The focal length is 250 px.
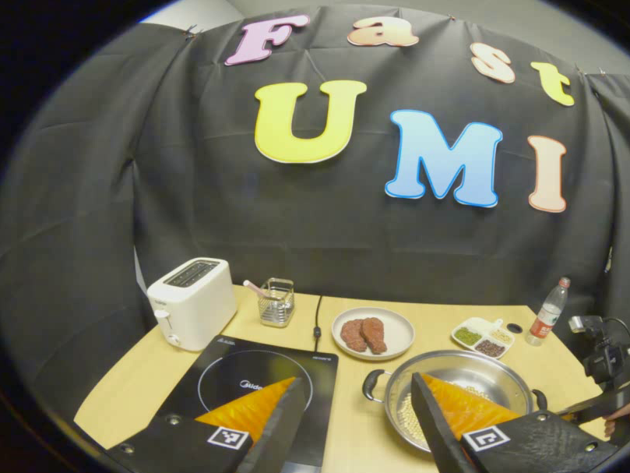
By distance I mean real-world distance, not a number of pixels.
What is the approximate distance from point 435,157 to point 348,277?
0.53 meters

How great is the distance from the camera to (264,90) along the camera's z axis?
0.71 m

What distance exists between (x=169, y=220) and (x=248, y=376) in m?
0.75

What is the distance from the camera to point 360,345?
555 millimetres

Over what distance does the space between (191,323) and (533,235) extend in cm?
112.6

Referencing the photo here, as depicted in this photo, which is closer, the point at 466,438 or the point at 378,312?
the point at 466,438

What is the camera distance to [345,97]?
26.58 inches

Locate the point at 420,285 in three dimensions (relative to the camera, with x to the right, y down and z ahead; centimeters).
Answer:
(35.5, 18.7, 77.4)

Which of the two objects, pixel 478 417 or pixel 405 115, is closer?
pixel 478 417

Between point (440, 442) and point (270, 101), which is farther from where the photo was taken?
point (270, 101)

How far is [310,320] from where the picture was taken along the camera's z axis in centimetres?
68.8

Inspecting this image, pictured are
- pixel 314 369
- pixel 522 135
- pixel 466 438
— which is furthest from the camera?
pixel 522 135

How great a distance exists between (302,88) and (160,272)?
96.8cm

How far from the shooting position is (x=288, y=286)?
850mm

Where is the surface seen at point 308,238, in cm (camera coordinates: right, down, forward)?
(-2.1, 0.5, 79.8)

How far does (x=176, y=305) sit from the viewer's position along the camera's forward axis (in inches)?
18.11

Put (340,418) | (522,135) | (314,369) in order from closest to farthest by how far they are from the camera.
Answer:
(340,418) < (314,369) < (522,135)

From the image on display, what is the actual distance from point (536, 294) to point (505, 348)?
0.47m

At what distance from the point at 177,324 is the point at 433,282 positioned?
781 mm

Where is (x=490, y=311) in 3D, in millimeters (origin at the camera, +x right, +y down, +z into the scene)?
(627, 299, 696)

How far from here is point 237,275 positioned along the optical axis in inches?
34.33

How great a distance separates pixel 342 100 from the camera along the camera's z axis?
680mm

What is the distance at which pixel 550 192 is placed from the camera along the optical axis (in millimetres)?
598
